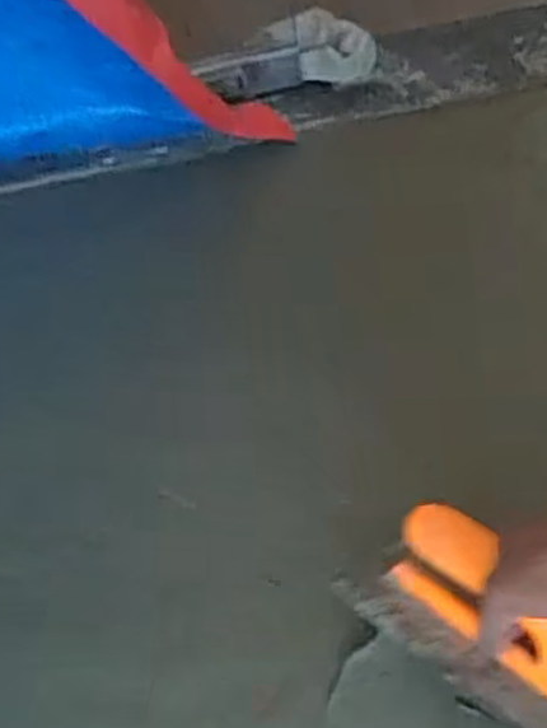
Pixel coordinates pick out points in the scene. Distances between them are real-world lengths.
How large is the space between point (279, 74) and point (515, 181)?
382mm

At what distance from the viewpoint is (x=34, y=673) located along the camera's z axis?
711 millimetres

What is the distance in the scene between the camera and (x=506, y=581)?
570 mm

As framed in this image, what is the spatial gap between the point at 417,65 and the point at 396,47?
4.8 centimetres

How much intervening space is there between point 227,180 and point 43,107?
312 mm

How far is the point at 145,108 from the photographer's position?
1272 millimetres

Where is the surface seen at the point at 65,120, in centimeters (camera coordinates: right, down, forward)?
(-28.1, -33.1, 128.1)

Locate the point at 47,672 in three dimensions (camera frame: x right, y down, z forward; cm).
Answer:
(-17.1, 23.6, 71.0)

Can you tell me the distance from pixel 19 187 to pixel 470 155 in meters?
0.57

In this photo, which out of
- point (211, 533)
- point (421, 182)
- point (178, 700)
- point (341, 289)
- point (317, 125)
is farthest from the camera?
point (317, 125)

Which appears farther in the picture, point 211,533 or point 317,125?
point 317,125

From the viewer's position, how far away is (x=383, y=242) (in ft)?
3.03

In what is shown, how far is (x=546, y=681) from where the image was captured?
1.995ft

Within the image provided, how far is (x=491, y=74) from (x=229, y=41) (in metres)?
0.39

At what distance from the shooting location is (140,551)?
2.523 ft

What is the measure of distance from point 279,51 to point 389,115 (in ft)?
0.58

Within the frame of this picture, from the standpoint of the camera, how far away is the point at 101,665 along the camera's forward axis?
710 mm

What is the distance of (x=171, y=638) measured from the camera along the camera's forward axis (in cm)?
71.2

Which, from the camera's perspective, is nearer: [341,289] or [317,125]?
[341,289]

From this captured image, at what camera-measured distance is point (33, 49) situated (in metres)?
1.20

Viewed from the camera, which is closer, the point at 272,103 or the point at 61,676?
the point at 61,676

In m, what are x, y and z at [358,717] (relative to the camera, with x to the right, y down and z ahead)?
(0.062, 0.258, 0.657)

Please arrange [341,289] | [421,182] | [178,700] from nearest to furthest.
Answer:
[178,700] → [341,289] → [421,182]
